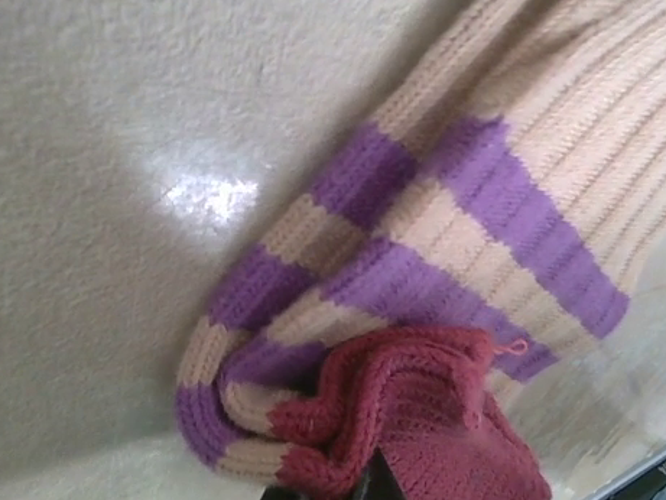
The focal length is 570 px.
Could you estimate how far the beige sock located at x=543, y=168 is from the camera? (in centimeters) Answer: 8.9 centimeters
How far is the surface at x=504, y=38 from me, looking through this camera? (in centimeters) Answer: 7.8 centimeters
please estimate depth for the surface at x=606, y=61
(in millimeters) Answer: 86 millimeters
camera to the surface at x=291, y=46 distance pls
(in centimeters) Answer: 6.6 centimeters
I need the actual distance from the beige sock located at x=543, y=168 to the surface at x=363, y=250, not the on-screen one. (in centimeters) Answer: 3.3 centimeters
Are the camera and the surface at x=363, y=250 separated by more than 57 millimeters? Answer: Yes
